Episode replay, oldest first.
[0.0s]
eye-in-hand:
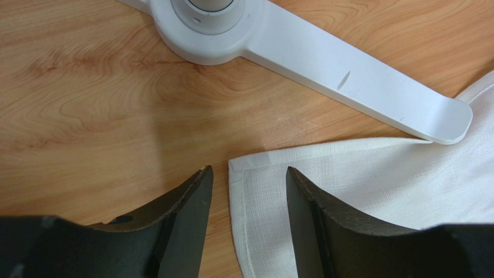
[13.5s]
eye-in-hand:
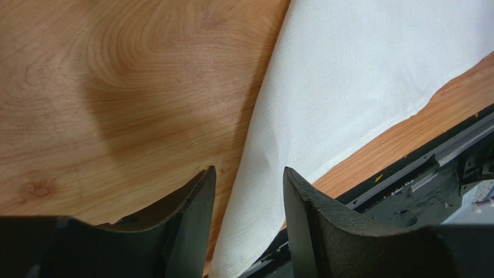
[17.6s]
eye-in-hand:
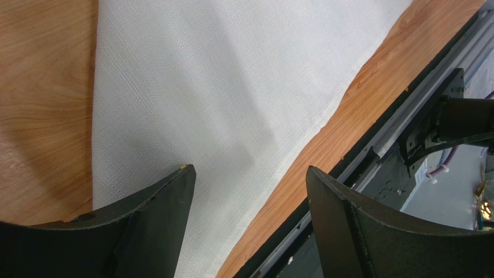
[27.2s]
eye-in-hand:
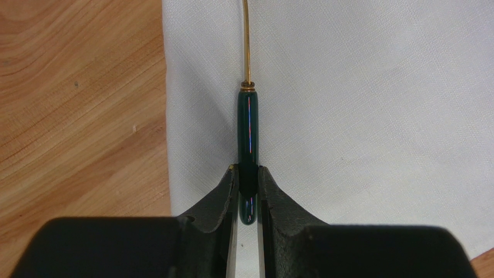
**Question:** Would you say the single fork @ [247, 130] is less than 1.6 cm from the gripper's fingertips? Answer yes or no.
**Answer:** No.

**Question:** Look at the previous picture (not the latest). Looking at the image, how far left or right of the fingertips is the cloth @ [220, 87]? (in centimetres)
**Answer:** 1.8 left

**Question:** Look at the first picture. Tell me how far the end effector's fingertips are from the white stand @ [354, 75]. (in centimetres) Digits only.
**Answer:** 8.7

